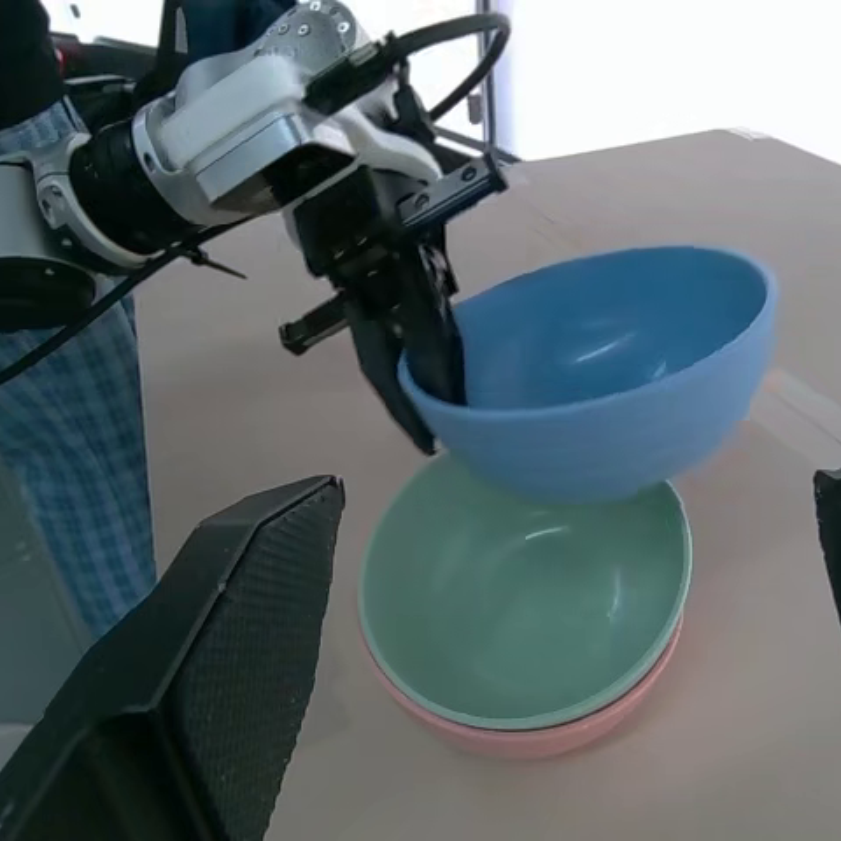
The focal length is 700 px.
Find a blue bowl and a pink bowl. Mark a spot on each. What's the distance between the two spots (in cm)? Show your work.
Blue bowl: pixel (617, 363), depth ≈ 32.6 cm
Pink bowl: pixel (547, 743), depth ≈ 23.5 cm
Gap across the image ≈ 14.2 cm
Depth gap = 32.6 - 23.5 = 9.1 cm
Total distance = √(gap across the image² + depth gap²) = √(14.2² + 9.1²) = 16.9 cm
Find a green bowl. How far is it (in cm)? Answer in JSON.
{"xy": [515, 614], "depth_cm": 30.6}
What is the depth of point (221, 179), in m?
0.235
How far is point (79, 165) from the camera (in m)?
0.283
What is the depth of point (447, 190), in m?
0.252
